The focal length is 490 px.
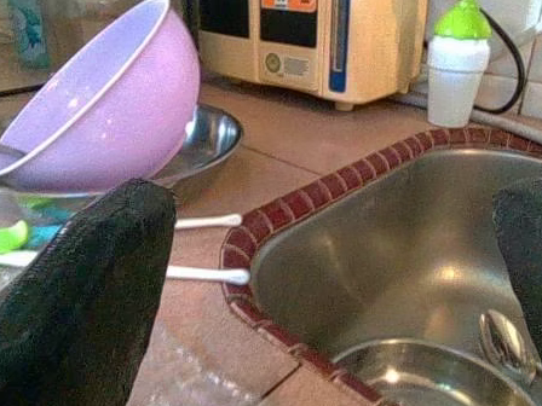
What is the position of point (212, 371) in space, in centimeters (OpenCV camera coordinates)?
(-2.1, 6.1, 18.3)

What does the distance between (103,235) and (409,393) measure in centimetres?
32.2

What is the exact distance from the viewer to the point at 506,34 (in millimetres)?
446

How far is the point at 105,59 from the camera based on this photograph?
34.4 centimetres

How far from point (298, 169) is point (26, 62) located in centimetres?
46.2

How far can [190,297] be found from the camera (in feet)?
0.73

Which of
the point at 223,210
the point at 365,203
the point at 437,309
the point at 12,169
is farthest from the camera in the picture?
the point at 437,309

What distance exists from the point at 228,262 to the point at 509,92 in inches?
14.44

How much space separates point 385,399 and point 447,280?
0.30 m

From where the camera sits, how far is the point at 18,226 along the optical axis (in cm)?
24.7

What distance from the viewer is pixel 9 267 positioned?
24.3 centimetres

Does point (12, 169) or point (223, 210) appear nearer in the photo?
point (12, 169)

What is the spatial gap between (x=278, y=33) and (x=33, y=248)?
301mm

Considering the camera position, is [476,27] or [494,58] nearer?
[476,27]

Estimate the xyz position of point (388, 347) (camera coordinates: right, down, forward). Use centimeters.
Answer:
(9.0, 10.9, 37.2)

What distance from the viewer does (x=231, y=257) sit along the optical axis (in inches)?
9.81

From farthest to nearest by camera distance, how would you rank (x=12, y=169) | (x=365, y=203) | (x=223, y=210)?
(x=365, y=203)
(x=223, y=210)
(x=12, y=169)

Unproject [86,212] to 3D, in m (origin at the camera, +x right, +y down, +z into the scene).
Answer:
(-0.029, 0.001, 0.080)

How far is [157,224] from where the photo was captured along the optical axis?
0.09m

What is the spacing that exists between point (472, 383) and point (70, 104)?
1.123 ft

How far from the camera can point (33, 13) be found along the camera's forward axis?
606 millimetres

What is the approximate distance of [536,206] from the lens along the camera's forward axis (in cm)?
8.4

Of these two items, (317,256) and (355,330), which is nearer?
(317,256)
